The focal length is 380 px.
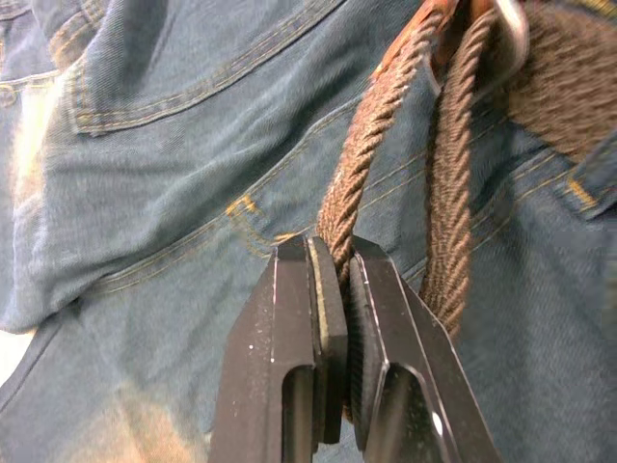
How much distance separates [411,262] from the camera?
0.139 meters

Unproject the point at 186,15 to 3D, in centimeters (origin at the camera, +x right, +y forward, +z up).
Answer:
(-6.6, 20.6, 11.7)

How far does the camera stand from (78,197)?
0.200 metres

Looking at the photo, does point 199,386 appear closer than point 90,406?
Yes

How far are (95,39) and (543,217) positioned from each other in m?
0.230

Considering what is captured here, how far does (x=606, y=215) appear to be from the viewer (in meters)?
0.110

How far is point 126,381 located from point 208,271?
0.301 feet

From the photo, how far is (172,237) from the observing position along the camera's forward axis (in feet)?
0.647

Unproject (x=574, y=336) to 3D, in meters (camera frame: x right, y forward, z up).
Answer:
(0.084, 0.116, -0.034)

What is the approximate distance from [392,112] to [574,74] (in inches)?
2.06

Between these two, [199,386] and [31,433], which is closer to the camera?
[199,386]

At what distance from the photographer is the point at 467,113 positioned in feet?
0.315

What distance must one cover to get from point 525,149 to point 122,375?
0.233 meters

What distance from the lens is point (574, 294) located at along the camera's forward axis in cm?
11.5

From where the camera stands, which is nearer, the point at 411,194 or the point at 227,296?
the point at 411,194

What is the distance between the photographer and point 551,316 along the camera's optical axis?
0.119m

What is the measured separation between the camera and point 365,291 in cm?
6.8

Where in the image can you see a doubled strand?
(448,193)
